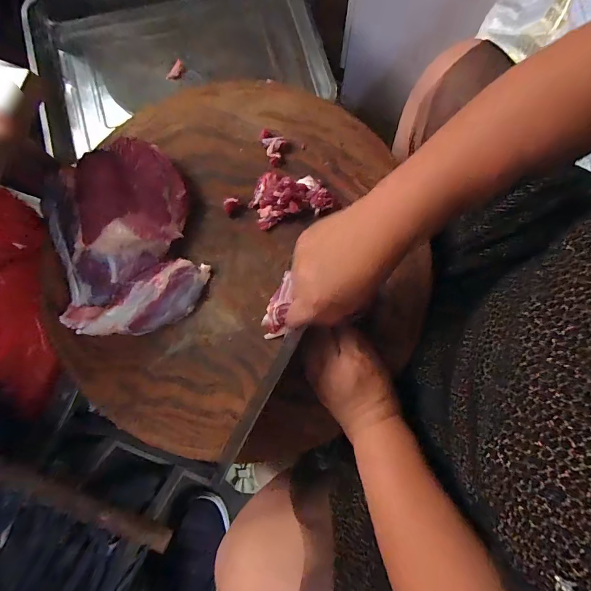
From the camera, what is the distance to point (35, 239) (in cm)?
63.4

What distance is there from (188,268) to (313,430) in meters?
0.24

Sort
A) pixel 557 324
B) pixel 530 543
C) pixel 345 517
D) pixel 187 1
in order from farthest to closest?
1. pixel 187 1
2. pixel 345 517
3. pixel 557 324
4. pixel 530 543

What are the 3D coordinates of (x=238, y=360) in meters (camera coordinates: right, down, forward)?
(-0.066, 0.076, 0.408)

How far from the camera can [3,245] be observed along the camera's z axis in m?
0.61

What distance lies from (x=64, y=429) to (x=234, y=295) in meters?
0.55

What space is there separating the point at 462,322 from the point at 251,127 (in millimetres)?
364

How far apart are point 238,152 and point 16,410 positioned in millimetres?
682

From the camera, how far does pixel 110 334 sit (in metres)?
0.41

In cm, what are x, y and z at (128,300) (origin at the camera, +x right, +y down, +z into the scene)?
(-18.7, 0.6, 39.2)

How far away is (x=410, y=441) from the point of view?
0.32 m

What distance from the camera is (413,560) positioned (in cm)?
26.3

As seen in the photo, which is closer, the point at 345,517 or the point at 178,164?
the point at 345,517

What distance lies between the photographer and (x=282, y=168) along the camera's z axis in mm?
447

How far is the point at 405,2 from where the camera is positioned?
0.57 meters

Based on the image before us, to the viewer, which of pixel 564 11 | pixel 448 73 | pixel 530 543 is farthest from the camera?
pixel 564 11

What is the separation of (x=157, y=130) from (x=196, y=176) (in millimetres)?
76

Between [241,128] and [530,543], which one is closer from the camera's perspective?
[530,543]

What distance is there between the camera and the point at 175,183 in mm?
410

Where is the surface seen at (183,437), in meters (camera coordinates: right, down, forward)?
(-0.125, 0.160, 0.392)

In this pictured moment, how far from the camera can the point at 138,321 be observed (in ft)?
1.31

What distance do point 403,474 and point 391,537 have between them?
4.9cm
